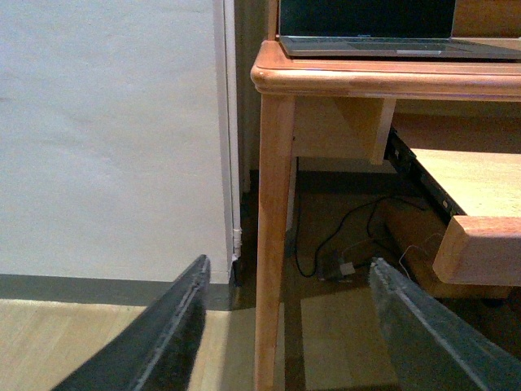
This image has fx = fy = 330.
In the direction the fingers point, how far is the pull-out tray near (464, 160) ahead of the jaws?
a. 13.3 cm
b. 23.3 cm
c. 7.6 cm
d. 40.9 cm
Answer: b
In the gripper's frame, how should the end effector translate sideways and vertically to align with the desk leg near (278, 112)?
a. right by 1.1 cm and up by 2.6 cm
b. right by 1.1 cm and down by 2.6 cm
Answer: b
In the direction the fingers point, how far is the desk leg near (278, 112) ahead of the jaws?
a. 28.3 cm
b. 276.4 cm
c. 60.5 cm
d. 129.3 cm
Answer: a
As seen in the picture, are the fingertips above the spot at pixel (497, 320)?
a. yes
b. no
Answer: a
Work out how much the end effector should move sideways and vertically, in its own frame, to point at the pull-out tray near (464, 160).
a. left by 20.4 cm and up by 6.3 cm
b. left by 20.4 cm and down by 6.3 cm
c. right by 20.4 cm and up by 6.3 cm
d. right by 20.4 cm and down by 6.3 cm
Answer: d
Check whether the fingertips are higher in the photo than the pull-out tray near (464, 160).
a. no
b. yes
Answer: a
